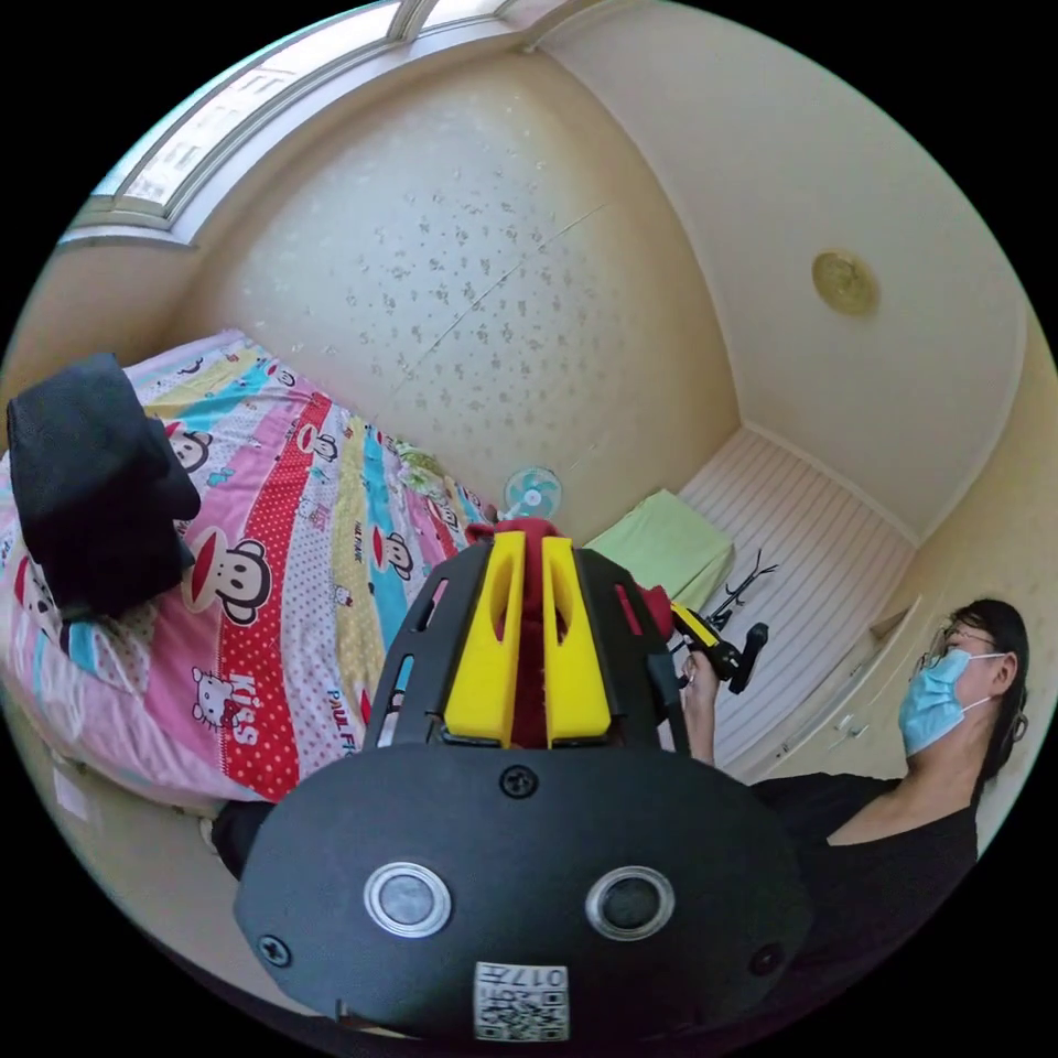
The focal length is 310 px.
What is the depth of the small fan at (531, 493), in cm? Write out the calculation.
True span ~ 33.0 cm
Opposite edges: (504, 493), (561, 493)
Span in pixels = 561 - 504 = 57 px
Depth = focal length * true span / span in pixels = 310 * 33.0 / 57 = 179.5 cm
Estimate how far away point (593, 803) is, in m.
0.042
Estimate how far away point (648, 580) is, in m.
2.195
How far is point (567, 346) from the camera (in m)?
1.531
